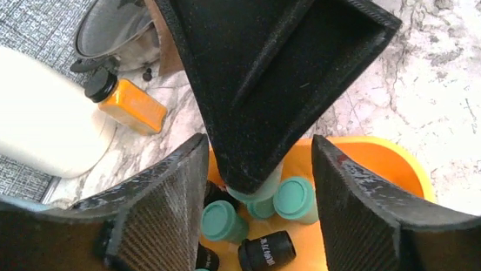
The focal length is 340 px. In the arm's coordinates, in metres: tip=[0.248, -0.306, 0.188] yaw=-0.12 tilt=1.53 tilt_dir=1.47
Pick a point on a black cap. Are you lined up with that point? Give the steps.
Black cap: pixel (102, 84)
Going straight down, the gripper lands at: (362, 241)
Error right in the image ≈ -0.258 m
Error up in the image ≈ 0.193 m
Image right, in the arm's axes = (cos(yaw), sin(yaw)) = (cos(-0.12), sin(-0.12)) = (0.993, -0.120)
Image up, in the arm's axes = (-sin(yaw), cos(yaw)) = (0.120, 0.993)
Move = error right × image right + error up × image up = -0.258 × (0.993, -0.120) + 0.193 × (0.120, 0.993) = (-0.233, 0.223) m
Goal = tip + move = (0.248, -0.306) + (-0.233, 0.223) = (0.015, -0.083) m
Length of the move = √((-0.233)² + 0.223²) = 0.323 m
Lined up (within 0.02 m)? 0.323 ≥ 0.02, so no
